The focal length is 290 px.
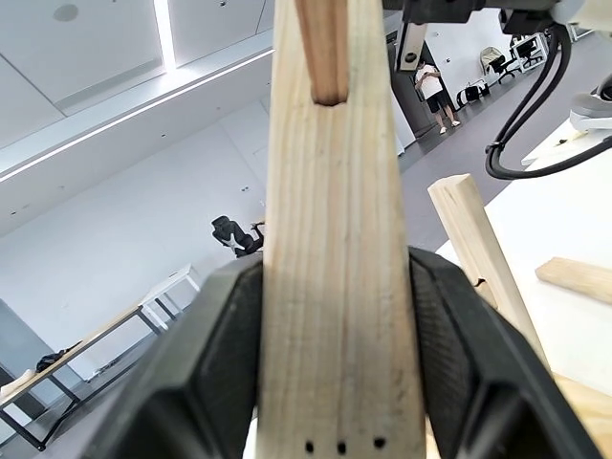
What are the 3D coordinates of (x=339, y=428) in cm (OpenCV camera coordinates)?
(0.4, 4.4, 6.9)

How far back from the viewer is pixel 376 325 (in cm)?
7.3

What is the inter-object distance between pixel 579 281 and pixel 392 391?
1.323 feet

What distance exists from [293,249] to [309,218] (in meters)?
0.010

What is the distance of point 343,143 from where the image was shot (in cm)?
9.0

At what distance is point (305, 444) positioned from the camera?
6.9cm

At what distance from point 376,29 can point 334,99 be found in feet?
0.109

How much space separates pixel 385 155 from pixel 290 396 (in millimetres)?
72

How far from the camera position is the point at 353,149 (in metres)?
0.089

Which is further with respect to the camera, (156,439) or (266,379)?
(266,379)

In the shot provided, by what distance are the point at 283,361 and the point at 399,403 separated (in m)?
0.029

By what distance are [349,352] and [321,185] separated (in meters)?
0.047

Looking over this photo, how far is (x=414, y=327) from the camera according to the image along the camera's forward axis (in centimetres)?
7.3

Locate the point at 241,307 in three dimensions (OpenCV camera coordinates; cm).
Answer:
(-1.9, 1.5, 6.7)

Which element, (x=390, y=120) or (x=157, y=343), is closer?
(x=157, y=343)

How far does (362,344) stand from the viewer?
0.237 ft

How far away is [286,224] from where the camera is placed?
0.083m

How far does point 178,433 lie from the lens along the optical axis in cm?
5.4

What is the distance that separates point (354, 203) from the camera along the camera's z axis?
84 mm

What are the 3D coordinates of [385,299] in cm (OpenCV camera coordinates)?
(1.6, 1.4, 7.5)
